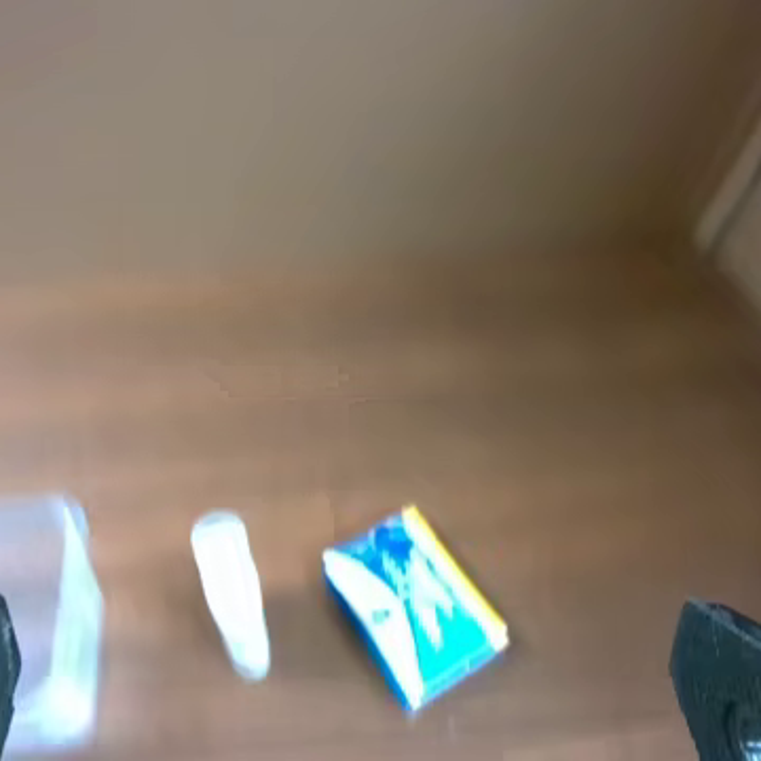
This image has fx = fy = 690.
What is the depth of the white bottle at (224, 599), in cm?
39.1
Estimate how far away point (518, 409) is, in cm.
61.8
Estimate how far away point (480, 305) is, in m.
0.71
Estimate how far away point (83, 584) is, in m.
0.49
